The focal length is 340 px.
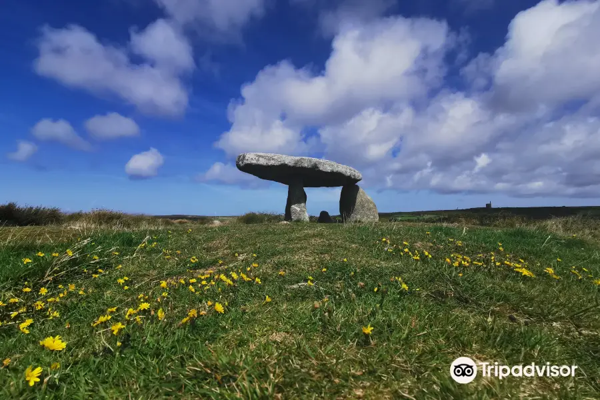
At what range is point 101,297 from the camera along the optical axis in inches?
188

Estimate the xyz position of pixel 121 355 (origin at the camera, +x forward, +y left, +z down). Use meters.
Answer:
(2.87, 1.53, 1.33)

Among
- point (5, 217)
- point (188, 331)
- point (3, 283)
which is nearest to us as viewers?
point (188, 331)

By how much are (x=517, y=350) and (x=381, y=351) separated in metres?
1.20

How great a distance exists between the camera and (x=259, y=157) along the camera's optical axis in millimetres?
15367

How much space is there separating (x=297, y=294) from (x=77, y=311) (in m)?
2.85

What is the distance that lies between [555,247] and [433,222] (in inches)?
372

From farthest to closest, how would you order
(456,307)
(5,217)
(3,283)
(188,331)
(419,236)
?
1. (5,217)
2. (419,236)
3. (3,283)
4. (456,307)
5. (188,331)

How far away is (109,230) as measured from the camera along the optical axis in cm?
991

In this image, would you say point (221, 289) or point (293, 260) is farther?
point (293, 260)

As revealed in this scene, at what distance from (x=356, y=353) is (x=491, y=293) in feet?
7.99

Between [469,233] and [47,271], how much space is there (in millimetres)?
9610

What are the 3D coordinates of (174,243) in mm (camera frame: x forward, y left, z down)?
(8047, 3014, 1031)

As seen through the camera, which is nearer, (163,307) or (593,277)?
(163,307)

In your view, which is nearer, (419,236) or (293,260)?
(293,260)

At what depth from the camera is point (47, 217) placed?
16359 millimetres

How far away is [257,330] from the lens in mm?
3131

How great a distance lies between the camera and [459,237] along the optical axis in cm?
792

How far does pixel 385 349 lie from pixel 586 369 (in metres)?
1.68

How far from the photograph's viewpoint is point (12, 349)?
3.38m

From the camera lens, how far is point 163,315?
340 centimetres

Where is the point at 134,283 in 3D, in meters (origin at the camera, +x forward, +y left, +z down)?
(5.36, 2.64, 1.32)

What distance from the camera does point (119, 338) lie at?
122 inches
